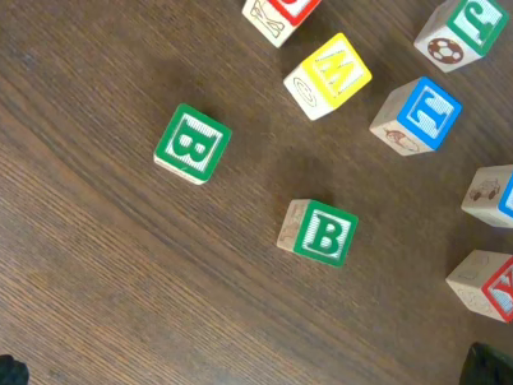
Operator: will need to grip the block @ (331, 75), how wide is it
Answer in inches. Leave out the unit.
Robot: 1.5
